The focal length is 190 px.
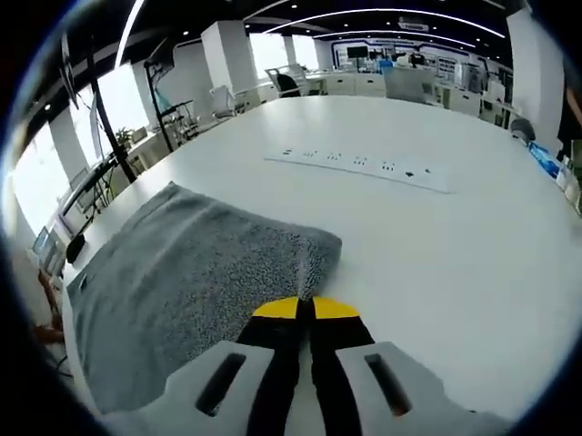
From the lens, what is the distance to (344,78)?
2.018 metres

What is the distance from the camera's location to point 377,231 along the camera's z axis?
6.66 inches

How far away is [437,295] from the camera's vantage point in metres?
0.110

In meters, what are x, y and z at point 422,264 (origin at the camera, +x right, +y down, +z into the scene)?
(0.102, 0.044, 0.134)

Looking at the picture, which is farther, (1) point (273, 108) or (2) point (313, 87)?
(2) point (313, 87)

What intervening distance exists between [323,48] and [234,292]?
7.405 meters

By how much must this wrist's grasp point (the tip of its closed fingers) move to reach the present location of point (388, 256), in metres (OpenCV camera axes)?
(0.063, -0.018, 0.019)

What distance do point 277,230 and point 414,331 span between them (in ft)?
0.459

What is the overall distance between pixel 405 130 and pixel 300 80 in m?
2.413

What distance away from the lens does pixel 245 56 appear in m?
3.213

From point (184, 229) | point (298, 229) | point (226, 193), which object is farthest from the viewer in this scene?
point (226, 193)

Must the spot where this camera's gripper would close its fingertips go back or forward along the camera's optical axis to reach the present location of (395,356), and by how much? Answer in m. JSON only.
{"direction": "back", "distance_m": 0.079}

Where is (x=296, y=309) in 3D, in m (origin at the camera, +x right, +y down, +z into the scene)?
(-0.002, 0.051, 0.093)

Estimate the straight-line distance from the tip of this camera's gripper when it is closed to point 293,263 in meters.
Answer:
0.027

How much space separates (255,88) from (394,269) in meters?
4.249

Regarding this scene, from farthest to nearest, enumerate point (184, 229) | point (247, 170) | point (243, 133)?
point (243, 133) → point (247, 170) → point (184, 229)

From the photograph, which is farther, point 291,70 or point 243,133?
point 291,70

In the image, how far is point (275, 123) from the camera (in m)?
0.499

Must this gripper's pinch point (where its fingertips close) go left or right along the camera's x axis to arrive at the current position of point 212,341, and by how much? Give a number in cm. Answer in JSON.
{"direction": "left", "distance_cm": 7.3}

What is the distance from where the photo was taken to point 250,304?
0.404 feet

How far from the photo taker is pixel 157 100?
1.151 meters

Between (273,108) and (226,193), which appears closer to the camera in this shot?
(226,193)

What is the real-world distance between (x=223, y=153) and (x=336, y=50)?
6.948 metres

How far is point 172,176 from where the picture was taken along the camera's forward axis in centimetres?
36.8

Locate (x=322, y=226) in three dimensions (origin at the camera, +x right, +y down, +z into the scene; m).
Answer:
(0.021, 0.014, 0.186)

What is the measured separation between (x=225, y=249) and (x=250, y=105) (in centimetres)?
409.5

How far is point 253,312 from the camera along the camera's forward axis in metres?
0.119
